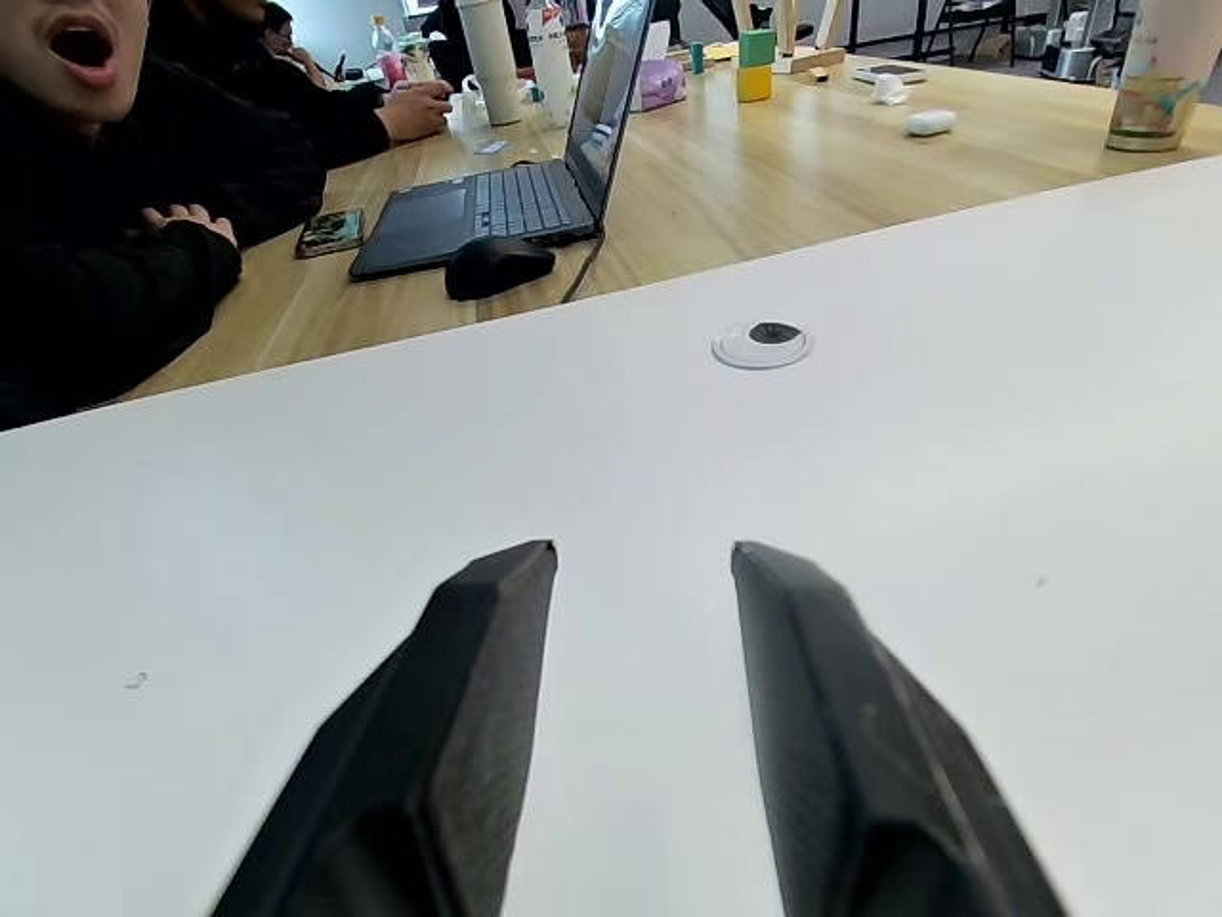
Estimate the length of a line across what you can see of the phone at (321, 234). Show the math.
True size ≈ 7.5 cm
Edge pixels: (298, 239), (363, 226)
Apparent size = √((363 − 298)² + (239 − 226)²) = 66 px
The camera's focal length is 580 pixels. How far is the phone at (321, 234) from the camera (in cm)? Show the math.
Distance from the camera = focal length × true size ÷ apparent size = 580 × 7.5 ÷ 66 = 65.9 cm
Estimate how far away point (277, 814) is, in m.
0.056
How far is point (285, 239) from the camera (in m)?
0.667
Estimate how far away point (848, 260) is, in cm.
39.3
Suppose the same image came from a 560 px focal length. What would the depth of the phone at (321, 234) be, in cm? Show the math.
Distance from the camera = focal length × true size ÷ apparent size = 560 × 7.5 ÷ 66 = 63.6 cm
